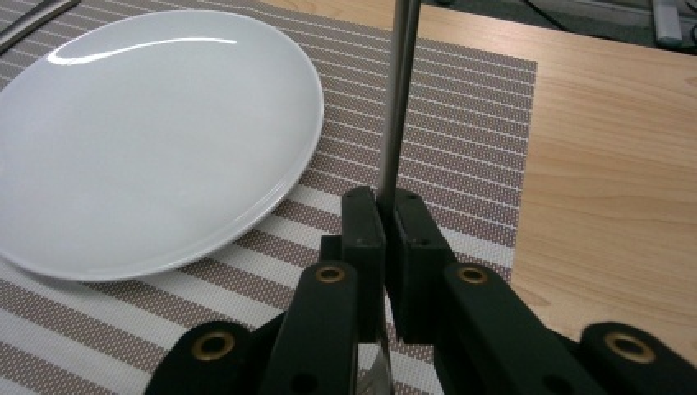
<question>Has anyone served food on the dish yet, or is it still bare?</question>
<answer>Still bare</answer>
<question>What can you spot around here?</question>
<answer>I can see a white plate, a striped placemat, a wooden table, black gripper jaws holding a slim metal utensil, and part of another metal utensil at the top left.</answer>
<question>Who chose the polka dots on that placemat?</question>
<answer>The placemat actually has stripes rather than polka dots, and nothing shows who chose it.</answer>
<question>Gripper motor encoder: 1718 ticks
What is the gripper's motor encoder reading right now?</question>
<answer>The gripper motor encoder reads 1718 ticks.</answer>
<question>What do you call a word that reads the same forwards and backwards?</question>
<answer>A palindrome</answer>
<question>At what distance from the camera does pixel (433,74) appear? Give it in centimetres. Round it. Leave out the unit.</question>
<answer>25</answer>
